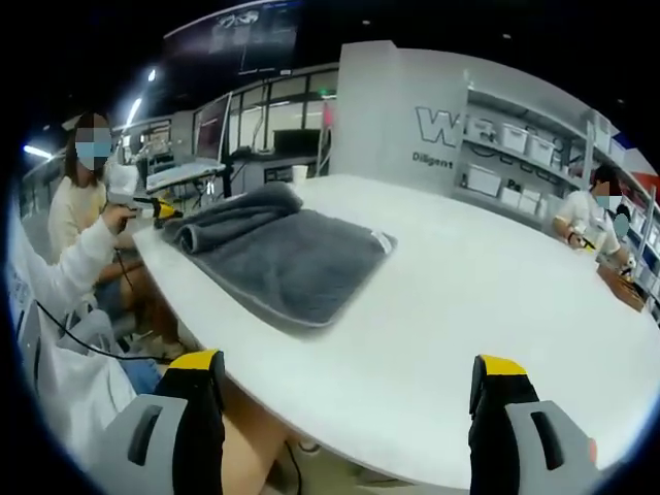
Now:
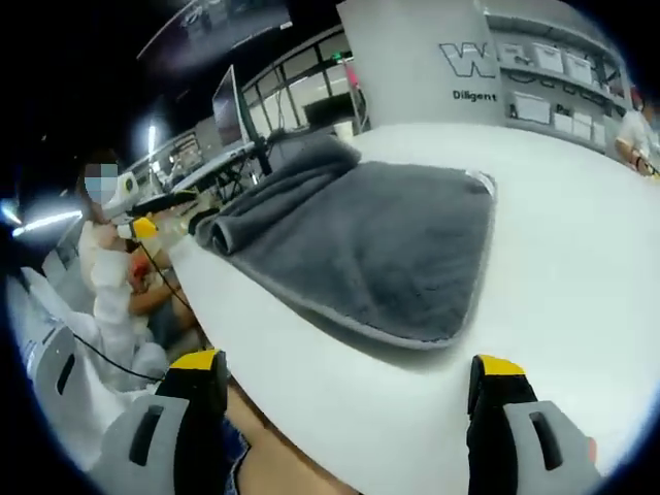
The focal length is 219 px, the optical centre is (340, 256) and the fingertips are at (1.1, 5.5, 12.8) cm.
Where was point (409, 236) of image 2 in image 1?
[315, 269]
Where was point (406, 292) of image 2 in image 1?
[301, 299]
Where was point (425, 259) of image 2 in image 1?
[320, 284]
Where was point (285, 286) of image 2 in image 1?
[229, 282]
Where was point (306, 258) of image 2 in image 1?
[246, 269]
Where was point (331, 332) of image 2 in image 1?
[252, 311]
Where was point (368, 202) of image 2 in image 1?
[297, 241]
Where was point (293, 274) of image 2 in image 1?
[236, 277]
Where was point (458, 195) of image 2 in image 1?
[360, 248]
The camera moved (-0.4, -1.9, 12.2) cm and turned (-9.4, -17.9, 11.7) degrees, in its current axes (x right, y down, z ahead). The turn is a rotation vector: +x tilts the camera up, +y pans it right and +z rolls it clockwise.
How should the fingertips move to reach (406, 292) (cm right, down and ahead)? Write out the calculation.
In image 1: (301, 299)
Lens distortion: small
With the camera's turn undone = (301, 299) rotated by (9.4, 17.9, -11.7) degrees = (375, 262)
Parallax in x = 375 - 406 = -31 px
Pixels from centre = 375 - 340 = 35 px
Depth = (focal length * move right - pixels from centre * move ahead) / parallax = (219 * (-0.4) - 35 * 12.2) / (-31) = (-87.6 - 427) / (-31) = -514.6 / (-31) = 16.6 cm
Right of the camera ~ 5.2 cm
Down from the camera ~ 2.8 cm
Offset = (right, down, depth) - fingertips = (5.2, 2.8, 16.6) - (1.1, 5.5, 12.8) = (4.1, -2.7, 3.8) cm
Between the fingers? no
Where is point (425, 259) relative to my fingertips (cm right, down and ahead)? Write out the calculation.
In image 1: (320, 284)
Lens distortion: too large to triangulate
Estimated depth ~ 17.9 cm
Right of the camera ~ 7.4 cm
Down from the camera ~ 0.2 cm
Offset = (right, down, depth) - fingertips = (7.4, 0.2, 17.9) - (1.1, 5.5, 12.8) = (6.3, -5.3, 5.1) cm
Between the fingers? no
